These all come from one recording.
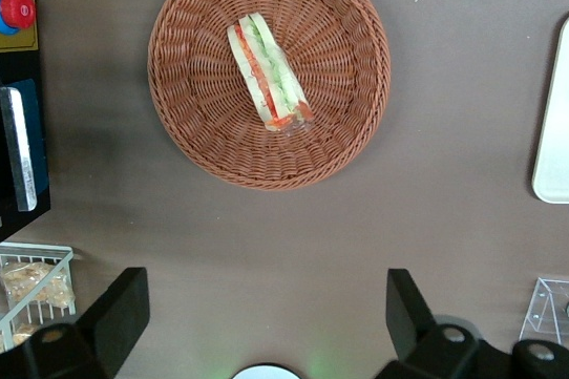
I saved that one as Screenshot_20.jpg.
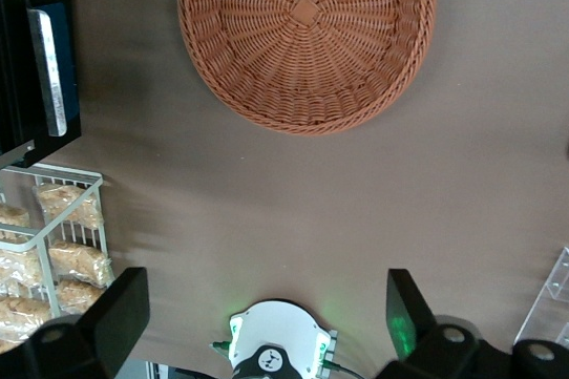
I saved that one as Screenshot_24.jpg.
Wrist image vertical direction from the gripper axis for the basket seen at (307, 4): up
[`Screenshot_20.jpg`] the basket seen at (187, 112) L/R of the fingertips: left
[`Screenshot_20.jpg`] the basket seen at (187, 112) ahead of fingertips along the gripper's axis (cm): 38.4
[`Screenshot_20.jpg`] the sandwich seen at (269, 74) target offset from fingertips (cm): left 2.1, then up 8.1, then forward 30.1
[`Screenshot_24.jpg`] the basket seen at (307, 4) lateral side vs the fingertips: right
